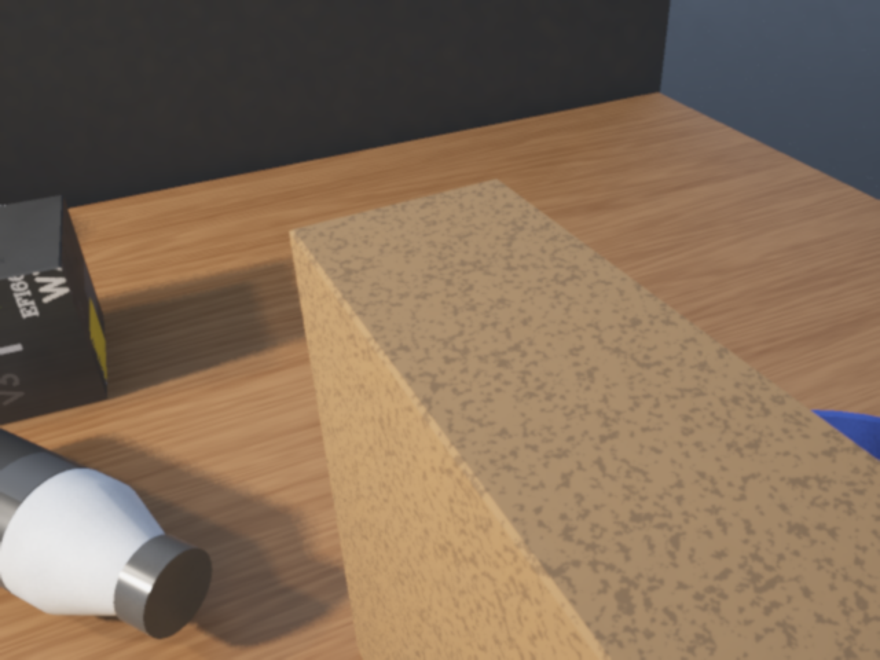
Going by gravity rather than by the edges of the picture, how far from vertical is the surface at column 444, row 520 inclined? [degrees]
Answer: 0 degrees
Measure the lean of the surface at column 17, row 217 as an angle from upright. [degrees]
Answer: 90 degrees
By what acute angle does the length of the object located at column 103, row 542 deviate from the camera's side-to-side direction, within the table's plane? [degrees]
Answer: 29 degrees
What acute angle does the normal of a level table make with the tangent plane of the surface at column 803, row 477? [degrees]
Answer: 90 degrees
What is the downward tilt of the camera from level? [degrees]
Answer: 35 degrees
